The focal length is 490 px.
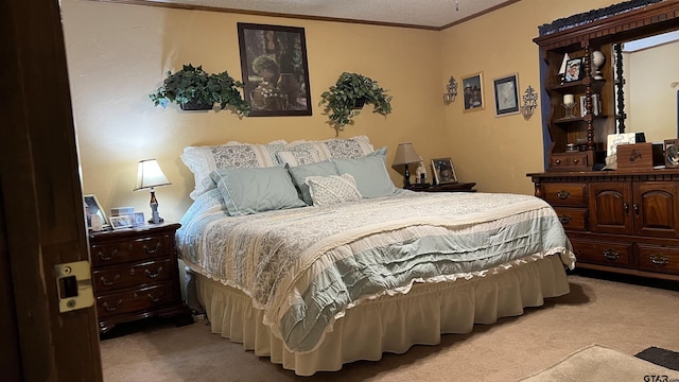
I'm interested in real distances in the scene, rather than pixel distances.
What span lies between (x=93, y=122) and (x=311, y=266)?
2336 millimetres

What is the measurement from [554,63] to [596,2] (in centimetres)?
53

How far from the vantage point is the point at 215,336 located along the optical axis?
10.2 feet

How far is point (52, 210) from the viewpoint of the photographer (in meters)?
0.62

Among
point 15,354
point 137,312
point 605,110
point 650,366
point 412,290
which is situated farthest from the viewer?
point 605,110

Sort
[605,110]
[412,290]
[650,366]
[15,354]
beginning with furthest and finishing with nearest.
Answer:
1. [605,110]
2. [412,290]
3. [650,366]
4. [15,354]

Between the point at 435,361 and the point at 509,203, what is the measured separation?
1121 millimetres

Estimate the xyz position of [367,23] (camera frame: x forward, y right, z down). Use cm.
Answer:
(482, 28, -165)

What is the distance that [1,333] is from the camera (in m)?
0.59

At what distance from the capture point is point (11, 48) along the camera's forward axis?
59 cm

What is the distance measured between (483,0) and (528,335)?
3.06 metres

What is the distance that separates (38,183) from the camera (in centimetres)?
61

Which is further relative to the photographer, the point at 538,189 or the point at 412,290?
the point at 538,189

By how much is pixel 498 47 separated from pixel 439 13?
2.13ft

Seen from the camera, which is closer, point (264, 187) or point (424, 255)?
point (424, 255)

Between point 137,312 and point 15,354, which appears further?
point 137,312

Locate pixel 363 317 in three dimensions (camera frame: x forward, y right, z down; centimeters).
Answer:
(238, 12, 62)

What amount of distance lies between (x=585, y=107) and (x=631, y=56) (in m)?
0.48

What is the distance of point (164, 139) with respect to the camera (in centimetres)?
383

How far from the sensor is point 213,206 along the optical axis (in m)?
3.45

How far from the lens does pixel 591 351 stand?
2318 millimetres

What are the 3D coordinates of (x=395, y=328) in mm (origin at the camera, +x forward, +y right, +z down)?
(2502, 285, 703)

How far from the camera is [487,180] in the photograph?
4.98 m
